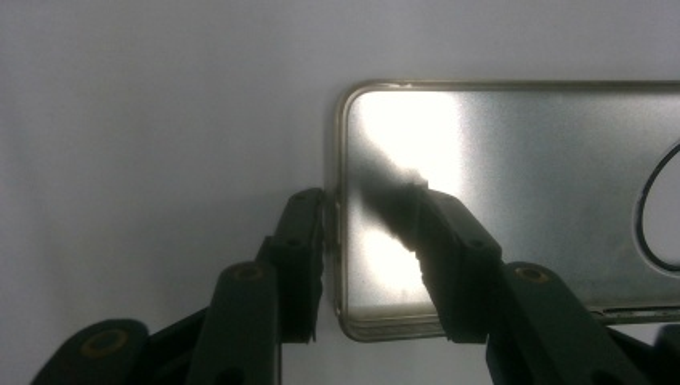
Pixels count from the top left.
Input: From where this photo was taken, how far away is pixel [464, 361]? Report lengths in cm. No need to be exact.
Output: The camera sees pixel [464, 361] at a depth of 13 cm.
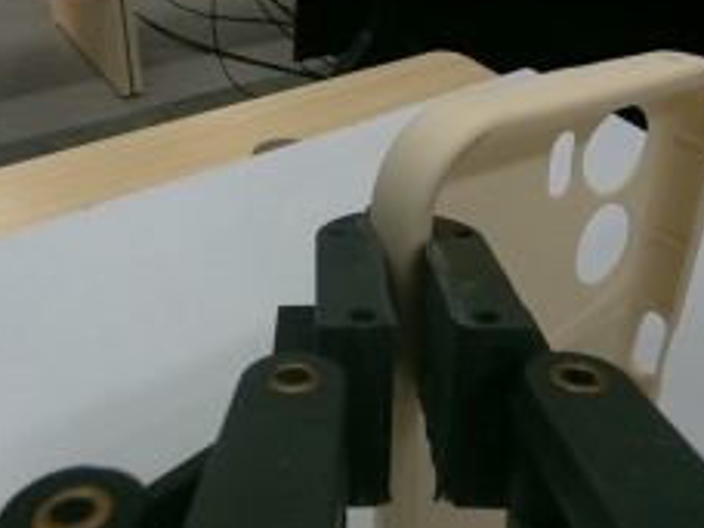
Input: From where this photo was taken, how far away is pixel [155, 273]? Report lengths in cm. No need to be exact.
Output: The camera sees pixel [155, 273] at a depth of 36 cm.
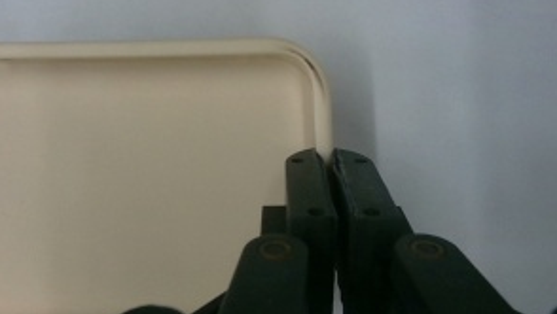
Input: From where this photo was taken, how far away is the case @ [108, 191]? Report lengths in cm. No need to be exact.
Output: The camera sees the case @ [108, 191] at a depth of 12 cm.
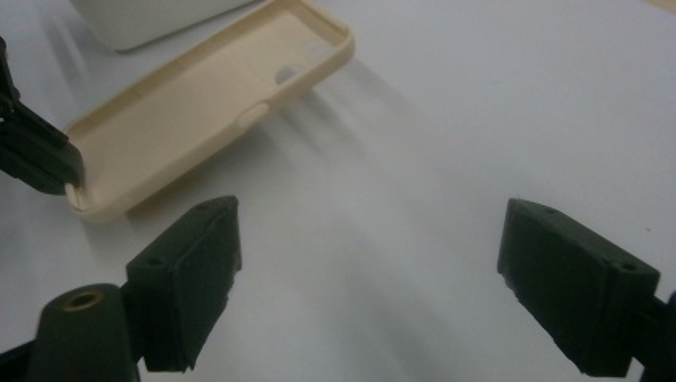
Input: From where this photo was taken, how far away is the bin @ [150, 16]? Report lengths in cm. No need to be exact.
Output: The camera sees the bin @ [150, 16] at a depth of 27 cm.
